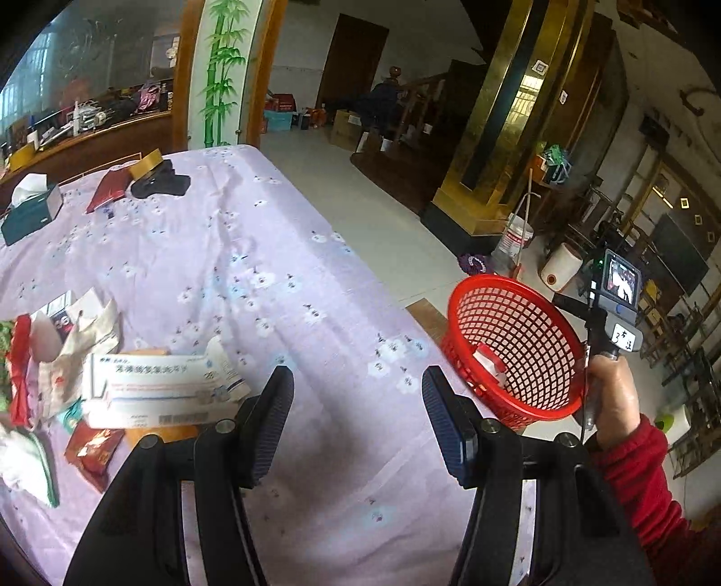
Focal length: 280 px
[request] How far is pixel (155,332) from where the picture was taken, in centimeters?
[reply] 20 cm
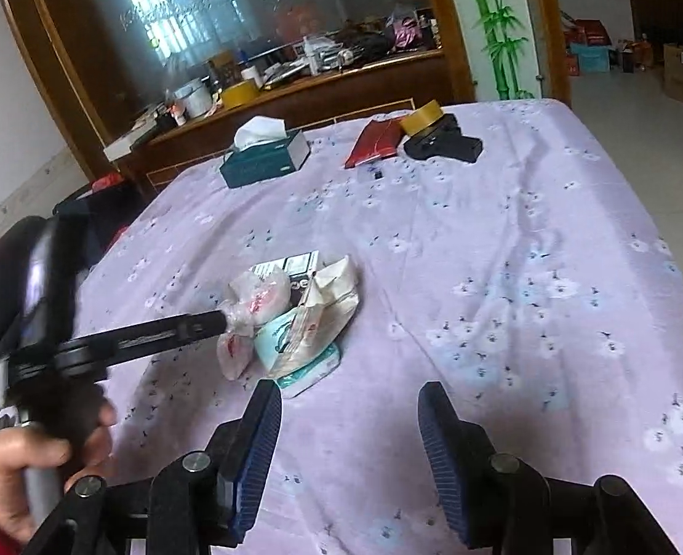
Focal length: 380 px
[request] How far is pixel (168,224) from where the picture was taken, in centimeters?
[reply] 65 cm
